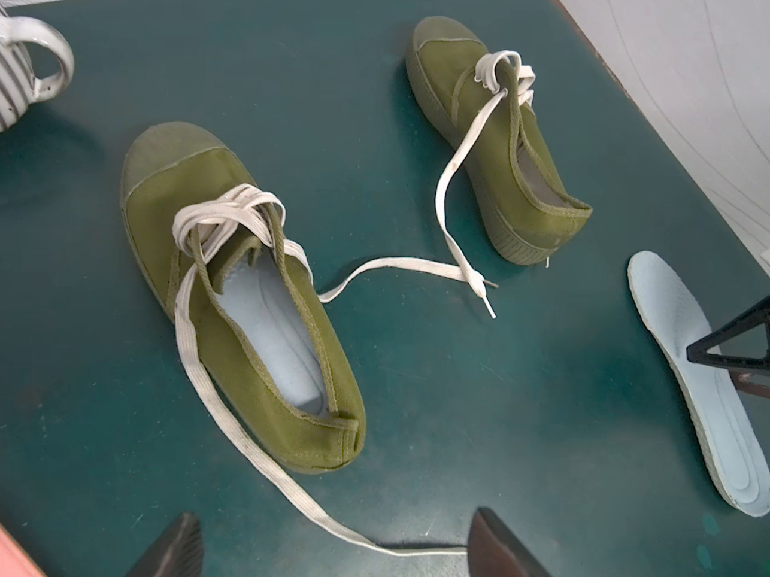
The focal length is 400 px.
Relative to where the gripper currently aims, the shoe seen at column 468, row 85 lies 122 millimetres to the right and 96 millimetres up.
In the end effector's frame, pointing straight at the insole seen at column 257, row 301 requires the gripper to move down.
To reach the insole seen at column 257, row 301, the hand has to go left.
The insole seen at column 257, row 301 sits 288 millimetres from the camera.
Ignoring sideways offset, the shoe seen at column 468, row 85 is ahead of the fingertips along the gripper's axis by 349 millimetres.
